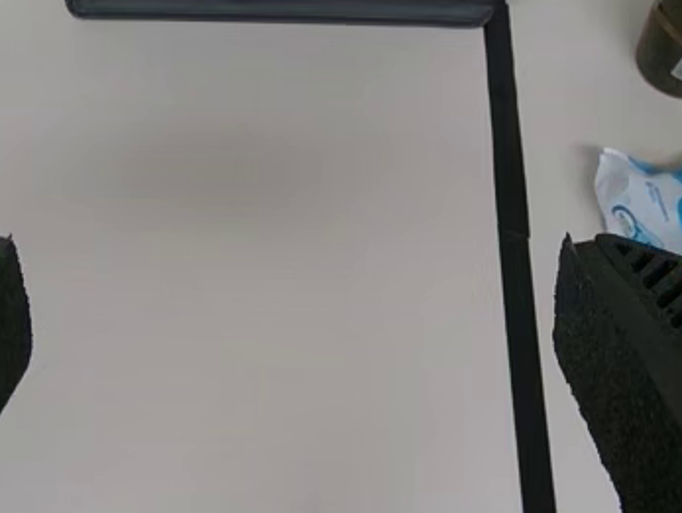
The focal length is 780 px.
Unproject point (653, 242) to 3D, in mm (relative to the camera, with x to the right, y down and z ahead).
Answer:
(177, -8, 435)

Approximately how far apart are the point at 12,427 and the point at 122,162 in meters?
0.172

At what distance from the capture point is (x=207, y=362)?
446mm

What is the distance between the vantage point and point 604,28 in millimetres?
543

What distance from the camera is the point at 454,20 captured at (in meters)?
0.533

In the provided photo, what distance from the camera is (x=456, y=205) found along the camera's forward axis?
486 mm

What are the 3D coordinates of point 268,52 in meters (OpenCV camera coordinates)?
(-0.050, -0.142, 0.529)

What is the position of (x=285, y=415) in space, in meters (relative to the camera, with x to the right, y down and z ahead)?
(-0.031, 0.088, 0.436)

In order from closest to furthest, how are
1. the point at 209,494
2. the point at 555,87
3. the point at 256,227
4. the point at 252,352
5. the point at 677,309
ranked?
the point at 677,309
the point at 209,494
the point at 252,352
the point at 256,227
the point at 555,87

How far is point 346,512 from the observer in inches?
16.42

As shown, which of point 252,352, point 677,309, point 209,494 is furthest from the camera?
point 252,352

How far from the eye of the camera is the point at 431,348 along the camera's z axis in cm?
45.1

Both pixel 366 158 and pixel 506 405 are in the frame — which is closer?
pixel 506 405

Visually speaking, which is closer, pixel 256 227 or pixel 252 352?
pixel 252 352

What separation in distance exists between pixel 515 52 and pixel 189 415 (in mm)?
325

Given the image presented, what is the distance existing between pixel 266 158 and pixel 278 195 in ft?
0.092

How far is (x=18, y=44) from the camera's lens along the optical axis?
0.527 m

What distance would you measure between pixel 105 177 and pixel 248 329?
0.138 m

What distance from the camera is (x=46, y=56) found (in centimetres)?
52.4

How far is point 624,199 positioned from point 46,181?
35.3 centimetres

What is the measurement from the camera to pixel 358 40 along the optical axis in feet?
1.751

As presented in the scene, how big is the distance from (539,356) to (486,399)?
41mm

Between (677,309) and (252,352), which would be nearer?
(677,309)
